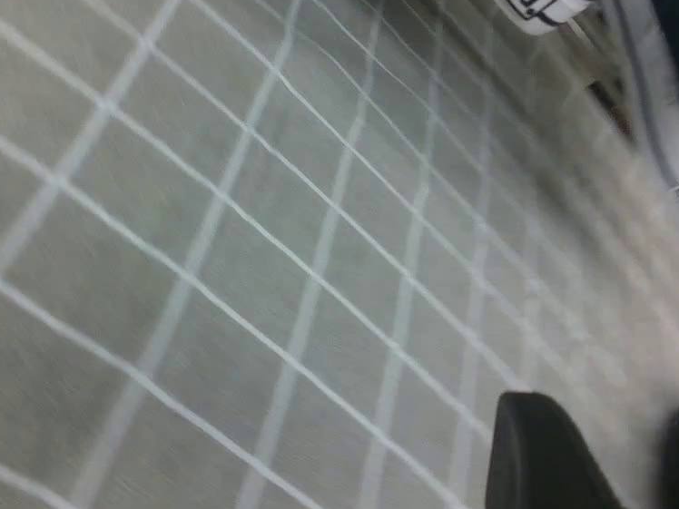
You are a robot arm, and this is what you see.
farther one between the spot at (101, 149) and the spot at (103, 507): spot at (101, 149)
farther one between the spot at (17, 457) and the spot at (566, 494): spot at (17, 457)
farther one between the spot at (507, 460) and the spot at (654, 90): spot at (654, 90)
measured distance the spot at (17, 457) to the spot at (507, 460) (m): 0.108
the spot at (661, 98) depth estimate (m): 0.401
